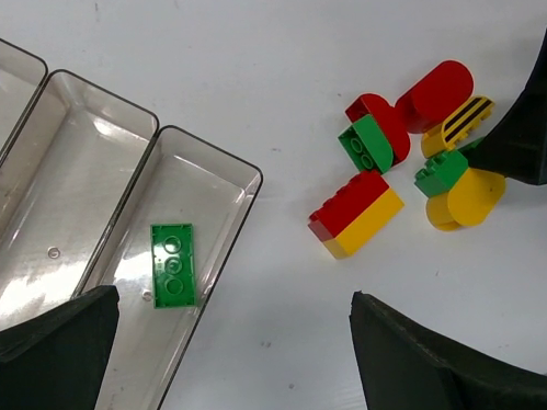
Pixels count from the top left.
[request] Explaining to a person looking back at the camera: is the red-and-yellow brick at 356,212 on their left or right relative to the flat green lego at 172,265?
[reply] Left.
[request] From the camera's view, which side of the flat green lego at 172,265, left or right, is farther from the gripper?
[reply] Left.
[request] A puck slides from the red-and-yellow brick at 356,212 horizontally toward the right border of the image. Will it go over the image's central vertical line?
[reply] No.
